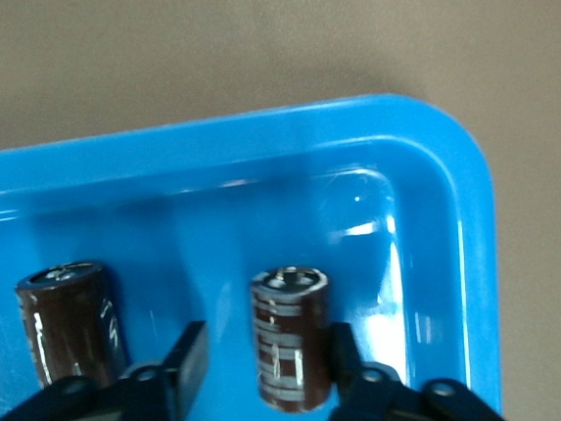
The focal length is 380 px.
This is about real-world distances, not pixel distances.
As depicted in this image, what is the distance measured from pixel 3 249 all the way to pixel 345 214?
14.1 centimetres

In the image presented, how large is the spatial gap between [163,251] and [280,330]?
0.06 metres

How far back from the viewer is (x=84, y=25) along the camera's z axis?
14.3 centimetres

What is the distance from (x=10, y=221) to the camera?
0.514ft

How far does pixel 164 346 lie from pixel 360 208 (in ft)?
0.34

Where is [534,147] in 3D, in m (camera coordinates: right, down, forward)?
(0.099, -0.025, 0.143)

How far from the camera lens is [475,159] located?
11.3 centimetres

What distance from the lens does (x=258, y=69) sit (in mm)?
143

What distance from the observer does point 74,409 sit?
10.2 cm

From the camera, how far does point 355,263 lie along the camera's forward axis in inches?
6.06

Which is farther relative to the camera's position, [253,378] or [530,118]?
[253,378]

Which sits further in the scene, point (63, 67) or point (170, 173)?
point (63, 67)

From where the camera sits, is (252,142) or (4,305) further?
(4,305)

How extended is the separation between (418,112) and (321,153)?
0.103ft

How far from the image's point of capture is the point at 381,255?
0.501 ft

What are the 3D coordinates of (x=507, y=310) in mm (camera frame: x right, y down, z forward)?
(97, 43, 157)

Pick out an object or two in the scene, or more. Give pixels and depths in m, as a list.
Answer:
- tray (437,157): 0.114 m
- upright electrolytic capacitor (290,338): 0.132 m

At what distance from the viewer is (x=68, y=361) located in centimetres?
13.9
